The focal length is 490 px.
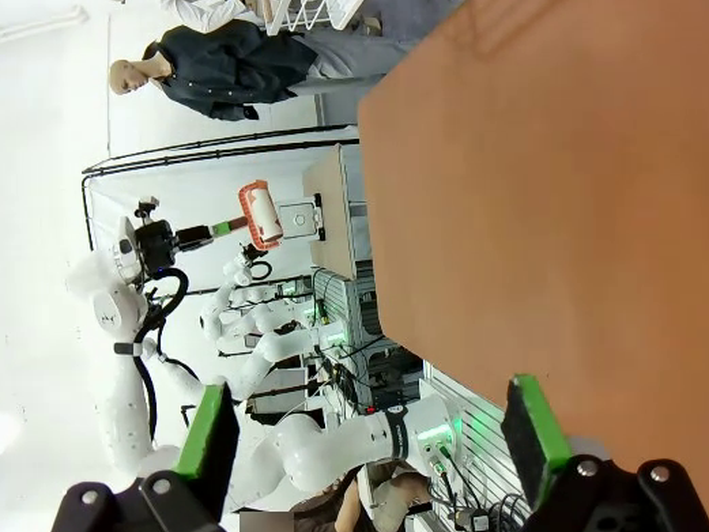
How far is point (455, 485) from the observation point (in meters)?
1.064

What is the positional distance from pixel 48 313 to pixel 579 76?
4.386 metres

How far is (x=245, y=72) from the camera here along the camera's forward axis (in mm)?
2107

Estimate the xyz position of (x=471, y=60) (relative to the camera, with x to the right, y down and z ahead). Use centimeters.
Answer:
(16.5, -29.5, 65.1)

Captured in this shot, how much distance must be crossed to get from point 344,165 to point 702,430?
6.229ft

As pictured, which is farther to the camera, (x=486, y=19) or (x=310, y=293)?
(x=310, y=293)

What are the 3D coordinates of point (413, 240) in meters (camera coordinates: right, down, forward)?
(0.118, -0.052, 0.986)

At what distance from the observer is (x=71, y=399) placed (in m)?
3.736

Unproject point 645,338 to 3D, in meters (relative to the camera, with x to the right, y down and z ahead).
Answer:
(0.272, 0.067, 0.402)

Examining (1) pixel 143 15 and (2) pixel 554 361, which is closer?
(2) pixel 554 361

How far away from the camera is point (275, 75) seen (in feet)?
7.027

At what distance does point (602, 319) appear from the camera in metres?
0.461

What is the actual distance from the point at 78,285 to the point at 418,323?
0.691m

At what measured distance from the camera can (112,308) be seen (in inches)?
33.48

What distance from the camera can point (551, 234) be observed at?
53.4 centimetres

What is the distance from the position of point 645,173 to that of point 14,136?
4718mm

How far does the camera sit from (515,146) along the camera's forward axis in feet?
1.906

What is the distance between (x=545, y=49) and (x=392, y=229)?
2.162 feet

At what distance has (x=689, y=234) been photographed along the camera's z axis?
33.9 centimetres

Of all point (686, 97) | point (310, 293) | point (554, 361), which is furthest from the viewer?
point (310, 293)

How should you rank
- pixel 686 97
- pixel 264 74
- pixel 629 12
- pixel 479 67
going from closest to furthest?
1. pixel 686 97
2. pixel 629 12
3. pixel 479 67
4. pixel 264 74

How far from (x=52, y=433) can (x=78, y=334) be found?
981mm

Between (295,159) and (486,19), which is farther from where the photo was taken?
(295,159)
